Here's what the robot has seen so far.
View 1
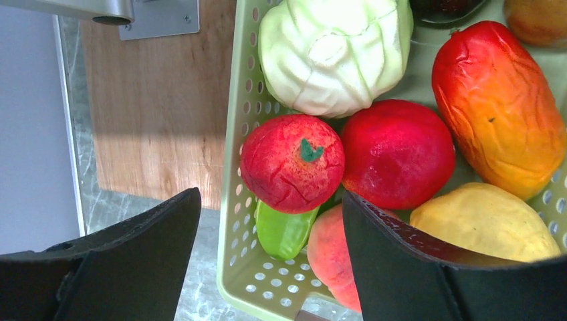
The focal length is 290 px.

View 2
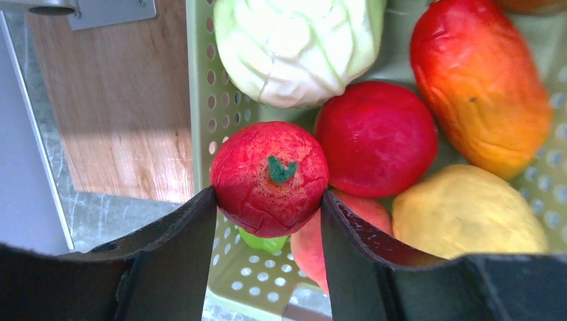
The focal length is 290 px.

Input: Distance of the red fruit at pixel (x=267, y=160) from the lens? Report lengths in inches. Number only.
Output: 5.1
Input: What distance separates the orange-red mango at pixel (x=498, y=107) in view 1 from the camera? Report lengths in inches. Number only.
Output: 6.3
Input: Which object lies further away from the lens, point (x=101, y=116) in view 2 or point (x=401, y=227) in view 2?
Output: point (x=101, y=116) in view 2
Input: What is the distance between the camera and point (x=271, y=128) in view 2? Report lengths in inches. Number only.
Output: 5.5
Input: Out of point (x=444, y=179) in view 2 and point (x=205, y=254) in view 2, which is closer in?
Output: point (x=205, y=254) in view 2
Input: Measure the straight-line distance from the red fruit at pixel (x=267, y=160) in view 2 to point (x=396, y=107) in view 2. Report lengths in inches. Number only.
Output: 3.1
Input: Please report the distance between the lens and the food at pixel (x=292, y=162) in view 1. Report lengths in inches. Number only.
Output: 6.2
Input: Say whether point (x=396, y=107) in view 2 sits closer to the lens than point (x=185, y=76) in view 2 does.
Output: Yes
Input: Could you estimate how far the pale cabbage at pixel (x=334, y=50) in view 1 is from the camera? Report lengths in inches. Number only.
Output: 5.4
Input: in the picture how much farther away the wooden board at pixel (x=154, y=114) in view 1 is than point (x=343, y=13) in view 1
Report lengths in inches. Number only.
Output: 6.6
